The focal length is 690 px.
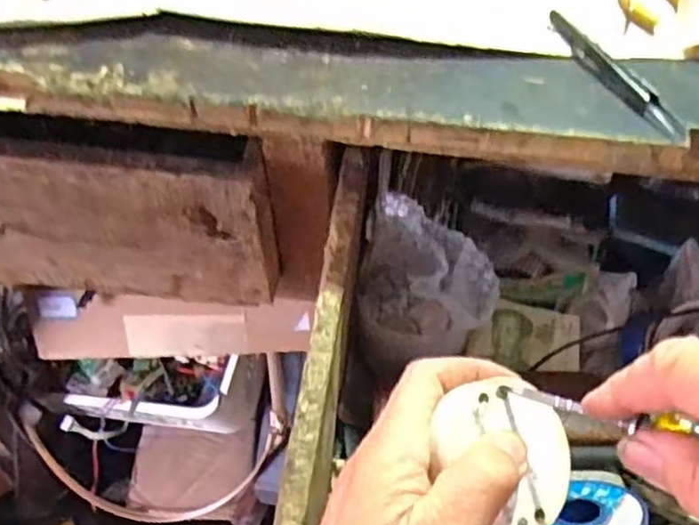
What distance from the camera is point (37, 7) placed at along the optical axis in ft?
1.304

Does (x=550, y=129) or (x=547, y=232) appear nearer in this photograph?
(x=550, y=129)

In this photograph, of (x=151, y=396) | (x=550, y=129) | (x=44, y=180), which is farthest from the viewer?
(x=151, y=396)

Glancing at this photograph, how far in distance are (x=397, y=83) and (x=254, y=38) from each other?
84 millimetres

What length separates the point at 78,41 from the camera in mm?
383

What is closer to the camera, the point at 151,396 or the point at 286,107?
the point at 286,107

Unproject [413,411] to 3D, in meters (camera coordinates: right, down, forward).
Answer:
(0.025, 0.058, 0.268)

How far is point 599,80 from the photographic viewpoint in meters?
0.364

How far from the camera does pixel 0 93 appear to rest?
0.379 meters

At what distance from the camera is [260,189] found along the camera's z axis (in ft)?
1.543

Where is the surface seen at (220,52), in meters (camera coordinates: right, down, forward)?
(-0.068, -0.111, 0.378)

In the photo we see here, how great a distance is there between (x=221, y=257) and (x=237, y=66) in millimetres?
152

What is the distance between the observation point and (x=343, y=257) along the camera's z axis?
0.402m

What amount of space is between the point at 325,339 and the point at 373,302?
8.0cm

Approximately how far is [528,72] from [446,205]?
0.429 ft

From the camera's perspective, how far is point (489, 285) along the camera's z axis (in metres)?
0.408

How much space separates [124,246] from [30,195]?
0.224ft

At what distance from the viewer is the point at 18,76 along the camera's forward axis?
372 millimetres

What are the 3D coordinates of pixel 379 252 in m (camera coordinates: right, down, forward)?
(0.020, -0.007, 0.455)

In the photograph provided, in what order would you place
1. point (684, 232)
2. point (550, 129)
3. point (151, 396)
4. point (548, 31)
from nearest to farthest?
point (550, 129)
point (548, 31)
point (684, 232)
point (151, 396)

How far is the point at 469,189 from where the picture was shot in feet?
1.591

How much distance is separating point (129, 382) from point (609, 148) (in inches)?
26.70
